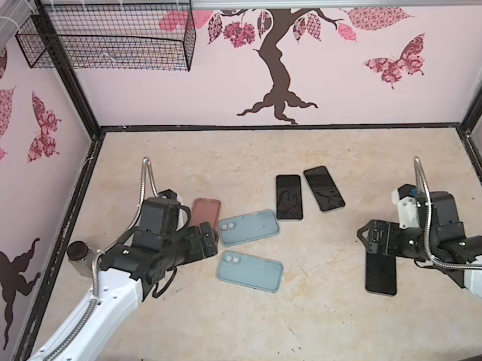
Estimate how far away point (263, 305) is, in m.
0.882
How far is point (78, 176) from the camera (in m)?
1.177
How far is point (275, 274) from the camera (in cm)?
92.9
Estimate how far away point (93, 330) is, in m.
0.477
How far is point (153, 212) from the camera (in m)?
0.638
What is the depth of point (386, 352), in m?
0.824
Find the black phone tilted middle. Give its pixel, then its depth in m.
(322, 185), 1.083 m
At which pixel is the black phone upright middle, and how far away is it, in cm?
(288, 187), 109.2 cm
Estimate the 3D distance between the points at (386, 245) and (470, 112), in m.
0.688
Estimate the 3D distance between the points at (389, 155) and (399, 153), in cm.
3.7
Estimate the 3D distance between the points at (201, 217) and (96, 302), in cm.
55.1
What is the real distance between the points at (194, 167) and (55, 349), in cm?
72.0
